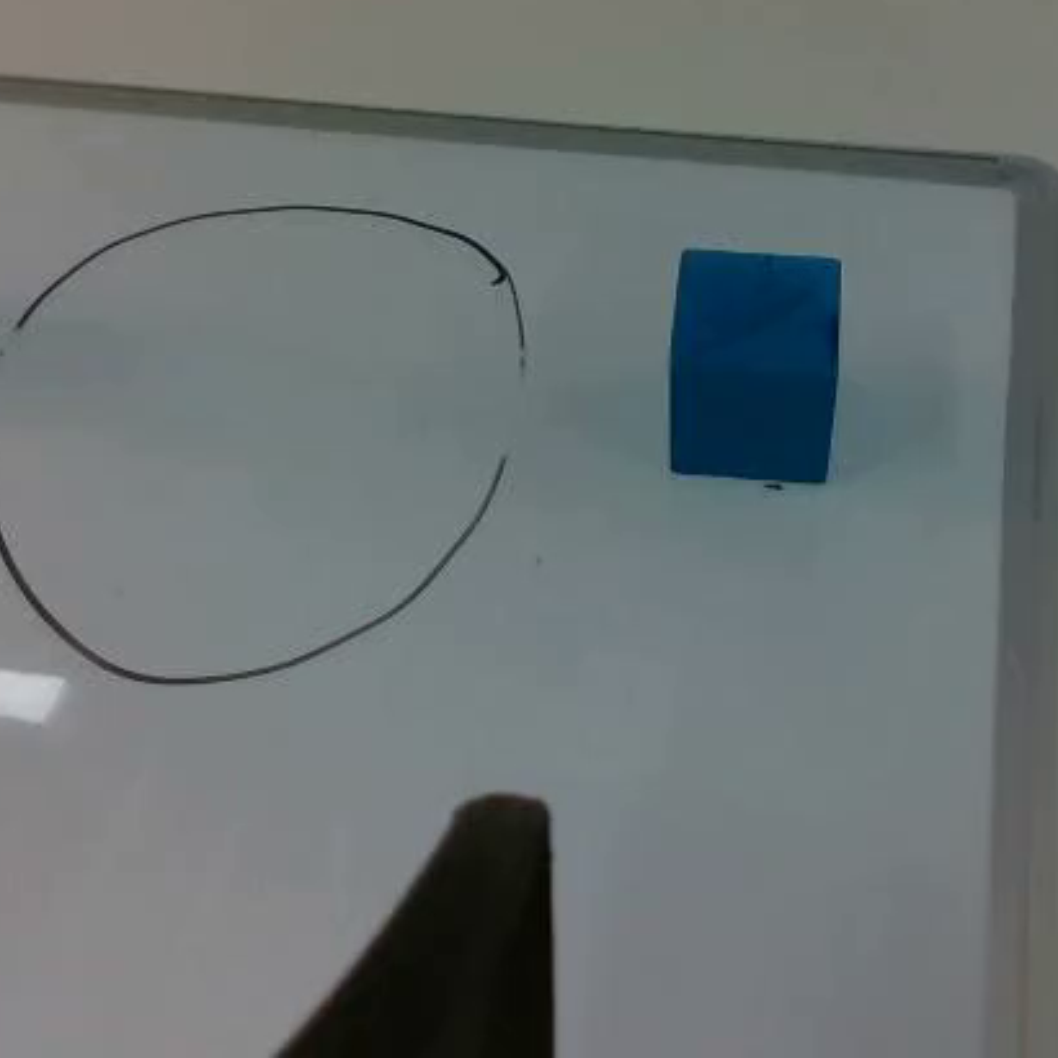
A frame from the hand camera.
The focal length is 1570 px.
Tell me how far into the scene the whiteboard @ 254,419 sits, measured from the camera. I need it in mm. approx. 509 mm
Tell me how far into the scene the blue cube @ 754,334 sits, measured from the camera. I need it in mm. approx. 451 mm
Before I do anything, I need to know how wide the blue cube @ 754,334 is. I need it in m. approx. 0.047 m
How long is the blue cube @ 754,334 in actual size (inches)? approx. 2.7 in
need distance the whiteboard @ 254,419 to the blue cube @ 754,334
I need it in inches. approx. 6.6 in
